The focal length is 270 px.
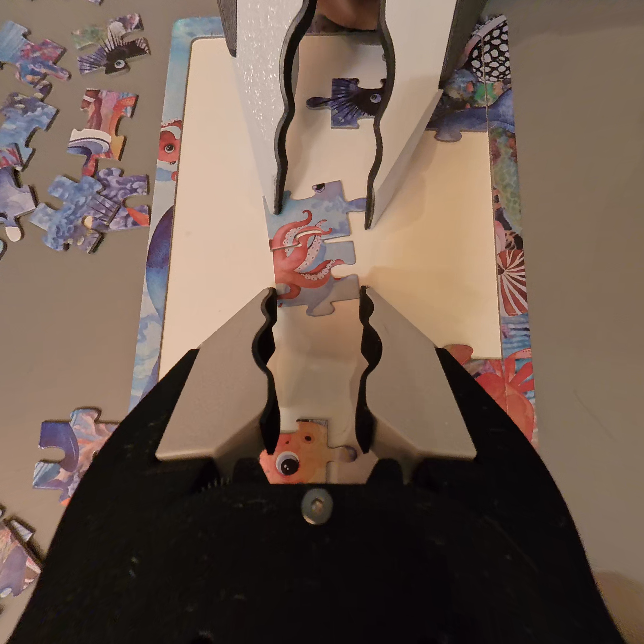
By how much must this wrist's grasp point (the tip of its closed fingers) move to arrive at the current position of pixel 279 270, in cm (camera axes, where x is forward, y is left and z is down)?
(0.3, 2.5, -1.5)

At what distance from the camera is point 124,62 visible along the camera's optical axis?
0.177m

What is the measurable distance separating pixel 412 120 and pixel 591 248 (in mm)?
127

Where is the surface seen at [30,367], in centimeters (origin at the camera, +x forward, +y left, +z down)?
(15.2, 16.5, 2.6)

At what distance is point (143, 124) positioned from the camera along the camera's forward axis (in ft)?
0.563

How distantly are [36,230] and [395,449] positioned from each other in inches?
9.11

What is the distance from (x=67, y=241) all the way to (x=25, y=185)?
48 mm

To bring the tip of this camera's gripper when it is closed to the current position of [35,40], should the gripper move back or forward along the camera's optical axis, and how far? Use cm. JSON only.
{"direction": "forward", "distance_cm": 3.0}

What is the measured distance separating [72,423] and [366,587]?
178 millimetres

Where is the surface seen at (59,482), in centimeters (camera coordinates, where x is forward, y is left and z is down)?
(14.4, 13.9, 8.5)

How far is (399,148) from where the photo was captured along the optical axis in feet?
0.401

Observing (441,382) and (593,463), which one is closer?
(441,382)

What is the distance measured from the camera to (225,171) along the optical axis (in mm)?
165

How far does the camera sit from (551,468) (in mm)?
138

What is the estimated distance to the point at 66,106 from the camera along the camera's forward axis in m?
0.175

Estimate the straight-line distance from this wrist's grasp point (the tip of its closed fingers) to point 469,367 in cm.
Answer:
8.8

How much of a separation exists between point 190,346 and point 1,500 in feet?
0.414

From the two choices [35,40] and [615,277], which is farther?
[35,40]

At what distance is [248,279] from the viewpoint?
15.6cm

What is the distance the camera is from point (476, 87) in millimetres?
167

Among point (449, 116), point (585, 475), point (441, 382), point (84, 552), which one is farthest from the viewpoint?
point (449, 116)

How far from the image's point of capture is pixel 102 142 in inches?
6.68

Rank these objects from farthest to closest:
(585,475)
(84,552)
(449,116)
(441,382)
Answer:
(449,116) → (585,475) → (441,382) → (84,552)

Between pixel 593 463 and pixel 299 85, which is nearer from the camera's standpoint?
pixel 593 463

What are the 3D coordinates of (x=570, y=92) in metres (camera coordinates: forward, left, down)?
(0.165, -0.152, -0.140)

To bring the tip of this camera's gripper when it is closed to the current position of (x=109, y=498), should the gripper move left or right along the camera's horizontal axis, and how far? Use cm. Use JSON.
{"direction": "left", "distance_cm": 4.3}

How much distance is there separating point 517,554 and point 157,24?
12.17 inches
